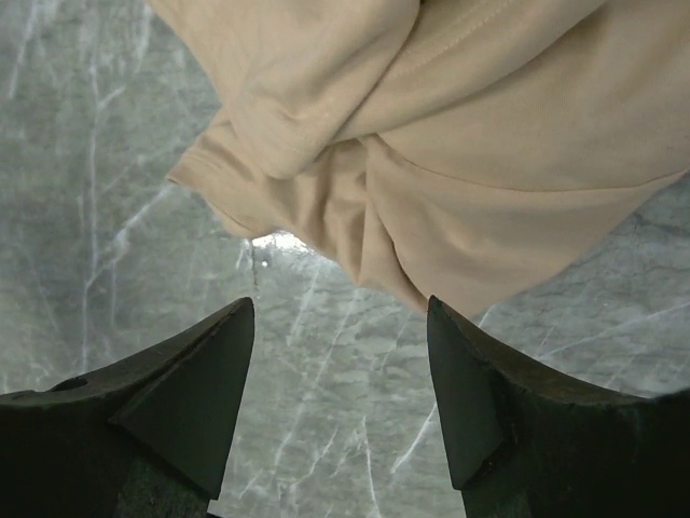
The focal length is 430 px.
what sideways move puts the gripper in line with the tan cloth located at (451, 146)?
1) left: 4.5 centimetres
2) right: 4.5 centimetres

2)

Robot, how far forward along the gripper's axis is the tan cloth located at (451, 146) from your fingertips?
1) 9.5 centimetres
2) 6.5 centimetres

2)

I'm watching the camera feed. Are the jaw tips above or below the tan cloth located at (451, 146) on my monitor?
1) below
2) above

1)

